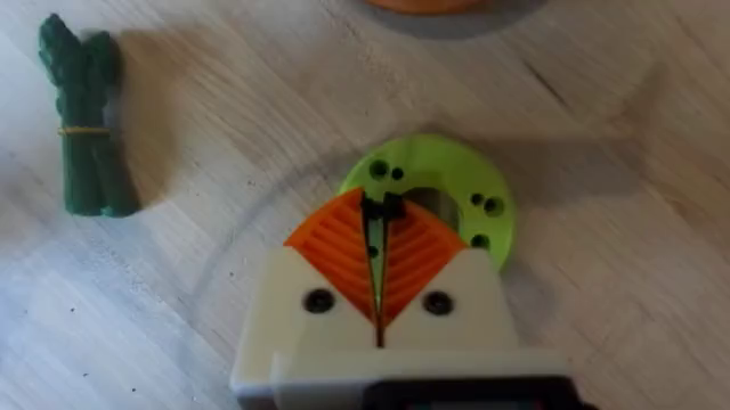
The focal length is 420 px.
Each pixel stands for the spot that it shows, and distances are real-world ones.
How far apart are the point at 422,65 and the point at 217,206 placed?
0.472 feet

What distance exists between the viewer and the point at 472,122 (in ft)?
0.779

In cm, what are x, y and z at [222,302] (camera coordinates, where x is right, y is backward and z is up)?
(-8.6, -24.4, -6.1)

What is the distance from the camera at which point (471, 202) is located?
0.722ft

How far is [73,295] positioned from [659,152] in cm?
34.9

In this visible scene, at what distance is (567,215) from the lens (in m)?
0.236

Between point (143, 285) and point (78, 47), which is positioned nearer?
point (78, 47)

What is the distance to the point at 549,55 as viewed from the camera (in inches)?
9.27

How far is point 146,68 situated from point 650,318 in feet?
1.060

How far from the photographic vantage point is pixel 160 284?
245mm

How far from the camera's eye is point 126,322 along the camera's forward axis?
246mm

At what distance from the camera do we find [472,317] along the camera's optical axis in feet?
0.405

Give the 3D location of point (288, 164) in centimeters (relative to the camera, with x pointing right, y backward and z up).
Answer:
(-4.7, -24.1, 2.0)

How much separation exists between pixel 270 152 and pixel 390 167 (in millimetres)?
72

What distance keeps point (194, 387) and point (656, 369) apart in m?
0.267

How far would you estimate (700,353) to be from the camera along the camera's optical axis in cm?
23.5

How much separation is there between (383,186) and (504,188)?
0.209 ft

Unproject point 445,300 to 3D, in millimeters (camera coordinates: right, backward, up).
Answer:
(24, -131, -32)

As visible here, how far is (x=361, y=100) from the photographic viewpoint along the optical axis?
0.239 meters
